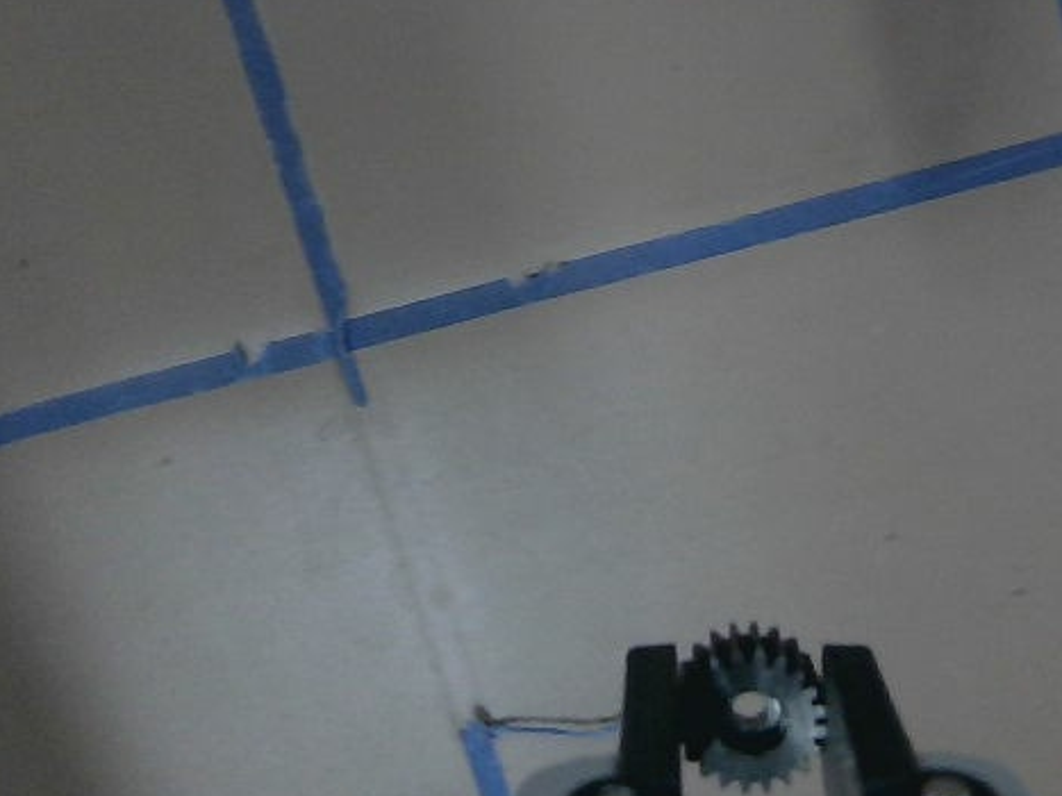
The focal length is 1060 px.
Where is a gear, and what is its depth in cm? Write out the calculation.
Location: (749, 685)
Edge pixels: (744, 634), (759, 783)
Apparent span = √((759 - 744)² + (783 - 634)²) = 150 px
Physical span ≈ 2.1 cm
Distance from the camera = focal length · physical span / apparent span = 1060 · 2.1 / 150 = 14.8 cm
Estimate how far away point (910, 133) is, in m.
0.327
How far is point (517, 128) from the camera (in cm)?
32.6
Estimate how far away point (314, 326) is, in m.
0.337
